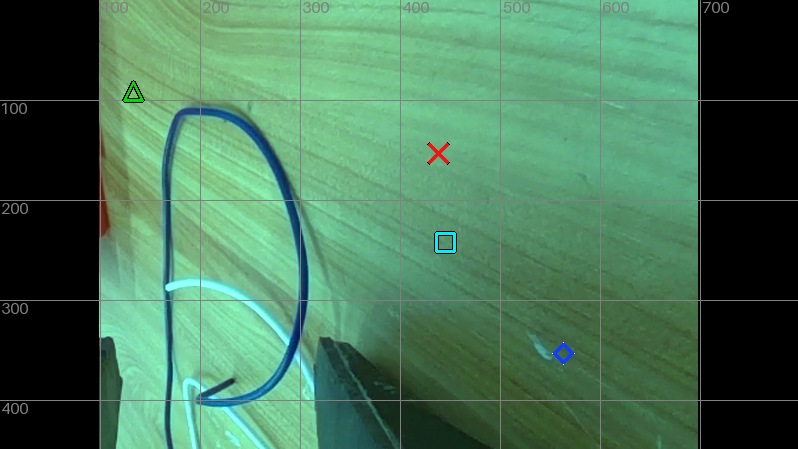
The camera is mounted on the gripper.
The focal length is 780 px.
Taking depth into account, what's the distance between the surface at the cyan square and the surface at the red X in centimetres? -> 1.4 centimetres.
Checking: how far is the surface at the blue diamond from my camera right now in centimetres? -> 11.2 centimetres.
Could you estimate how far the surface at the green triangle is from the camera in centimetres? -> 22.2 centimetres.
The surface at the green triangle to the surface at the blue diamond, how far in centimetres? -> 15.9 centimetres.
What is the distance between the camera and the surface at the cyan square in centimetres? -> 12.6 centimetres.
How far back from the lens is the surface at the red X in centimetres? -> 12.3 centimetres.
